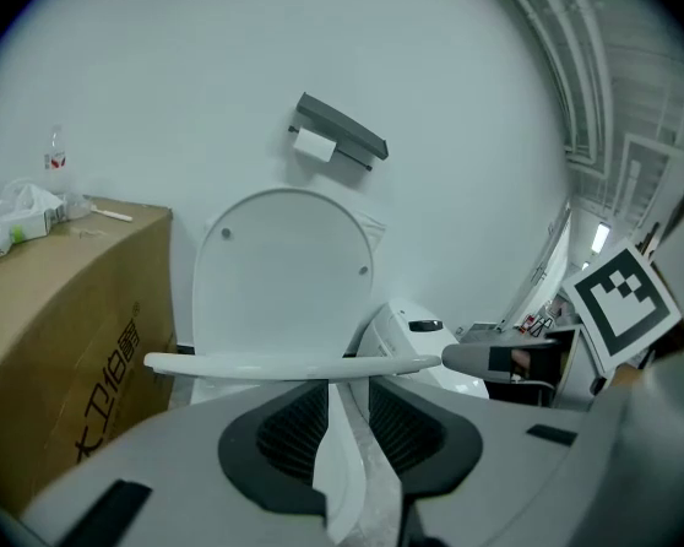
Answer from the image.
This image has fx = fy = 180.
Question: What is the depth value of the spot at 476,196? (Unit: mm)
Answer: 789 mm

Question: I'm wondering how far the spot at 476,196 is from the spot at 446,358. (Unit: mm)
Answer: 998 mm

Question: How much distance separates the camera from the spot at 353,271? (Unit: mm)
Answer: 390 mm

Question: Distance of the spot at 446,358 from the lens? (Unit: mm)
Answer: 137 mm

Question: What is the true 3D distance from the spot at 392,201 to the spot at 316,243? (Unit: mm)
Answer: 461 mm

